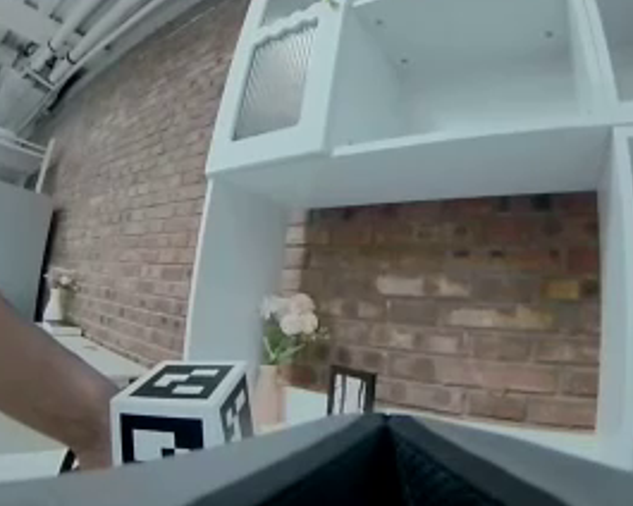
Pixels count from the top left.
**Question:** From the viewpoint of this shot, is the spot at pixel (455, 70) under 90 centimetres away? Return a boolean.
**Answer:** True

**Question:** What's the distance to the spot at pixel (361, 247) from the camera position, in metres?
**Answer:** The camera is 0.883 metres from the spot at pixel (361, 247).

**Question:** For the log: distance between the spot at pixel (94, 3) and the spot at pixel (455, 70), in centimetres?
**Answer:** It's about 239.2 centimetres.

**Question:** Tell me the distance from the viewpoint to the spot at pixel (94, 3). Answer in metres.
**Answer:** Around 1.891 metres.

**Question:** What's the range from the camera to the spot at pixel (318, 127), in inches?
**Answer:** That's 22.8 inches.

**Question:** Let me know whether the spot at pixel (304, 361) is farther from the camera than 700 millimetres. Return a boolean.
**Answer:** True

